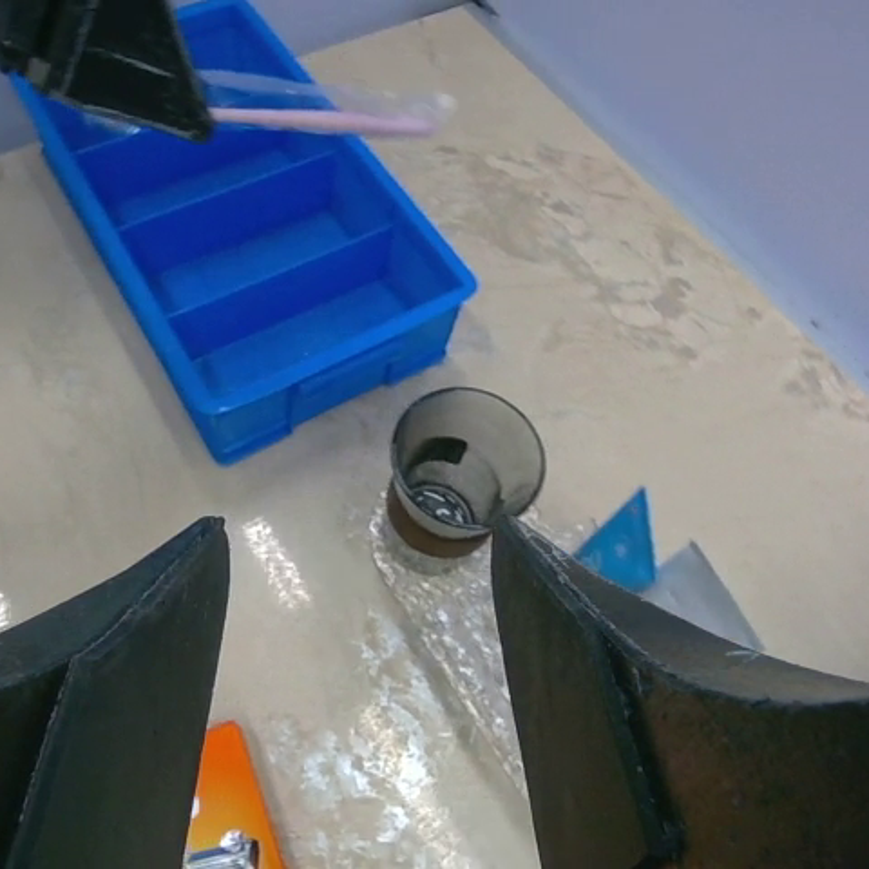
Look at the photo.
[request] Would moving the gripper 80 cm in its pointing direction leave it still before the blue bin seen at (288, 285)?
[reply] No
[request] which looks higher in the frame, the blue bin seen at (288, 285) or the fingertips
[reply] The blue bin seen at (288, 285)
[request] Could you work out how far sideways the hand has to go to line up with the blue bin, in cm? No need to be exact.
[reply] Left: 5 cm
